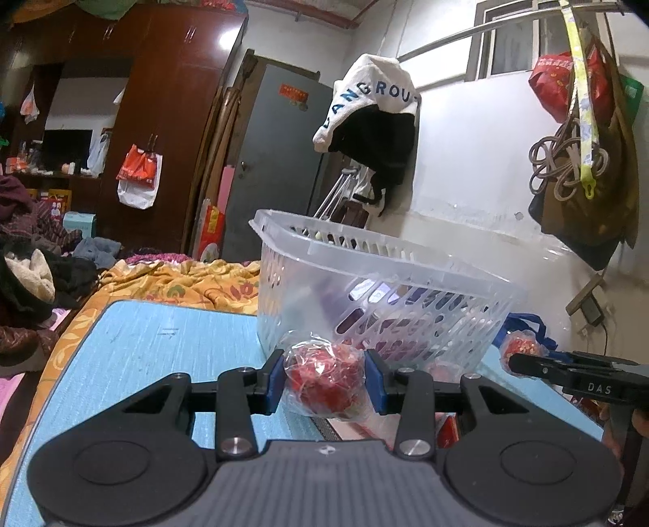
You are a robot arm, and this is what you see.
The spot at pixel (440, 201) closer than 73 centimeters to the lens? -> No
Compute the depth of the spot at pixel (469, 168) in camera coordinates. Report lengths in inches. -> 39.9 inches
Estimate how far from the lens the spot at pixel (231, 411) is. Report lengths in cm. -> 7.5 centimeters
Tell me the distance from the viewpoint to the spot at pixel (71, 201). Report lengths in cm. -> 171.7 centimeters
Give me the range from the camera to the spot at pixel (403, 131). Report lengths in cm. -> 129.9 centimeters
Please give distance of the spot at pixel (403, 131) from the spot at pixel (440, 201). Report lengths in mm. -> 438 millimeters
